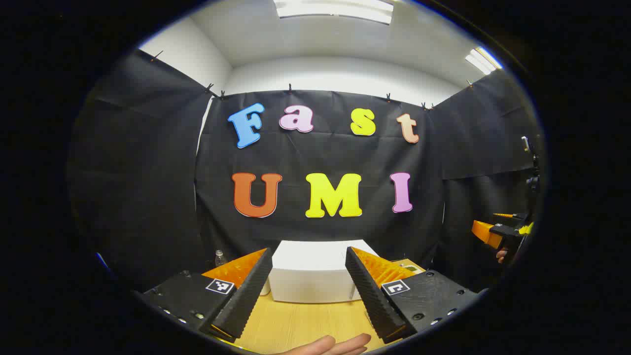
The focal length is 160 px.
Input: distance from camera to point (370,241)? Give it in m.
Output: 0.847
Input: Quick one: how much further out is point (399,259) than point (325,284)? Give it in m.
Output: 0.419
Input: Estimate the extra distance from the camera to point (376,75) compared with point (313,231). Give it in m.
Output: 0.158
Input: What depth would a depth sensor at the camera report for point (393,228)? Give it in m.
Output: 0.856
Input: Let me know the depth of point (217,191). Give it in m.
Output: 0.821
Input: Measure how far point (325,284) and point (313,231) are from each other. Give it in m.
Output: 0.466
